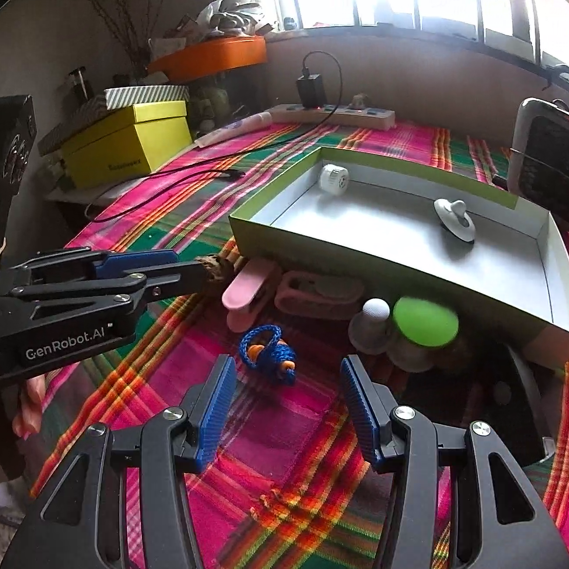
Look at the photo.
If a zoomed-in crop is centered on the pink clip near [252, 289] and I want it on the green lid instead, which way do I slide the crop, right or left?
Right.
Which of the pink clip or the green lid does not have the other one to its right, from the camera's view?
The green lid.
